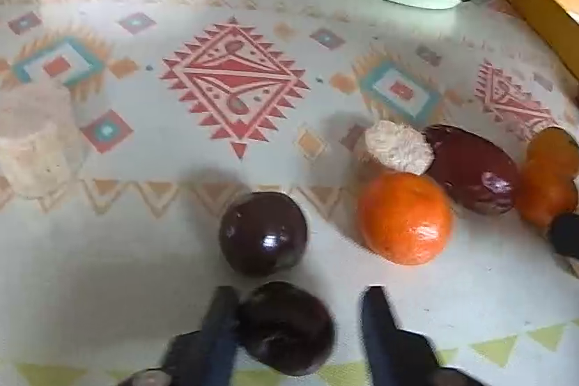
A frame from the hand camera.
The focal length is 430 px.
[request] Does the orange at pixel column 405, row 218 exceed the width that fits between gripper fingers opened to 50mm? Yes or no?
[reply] No.
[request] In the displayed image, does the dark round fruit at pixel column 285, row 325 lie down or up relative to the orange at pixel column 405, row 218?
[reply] Down.
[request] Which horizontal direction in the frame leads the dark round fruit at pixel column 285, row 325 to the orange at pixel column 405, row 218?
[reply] Right.
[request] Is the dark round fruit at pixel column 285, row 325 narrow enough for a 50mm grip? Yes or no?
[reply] Yes.
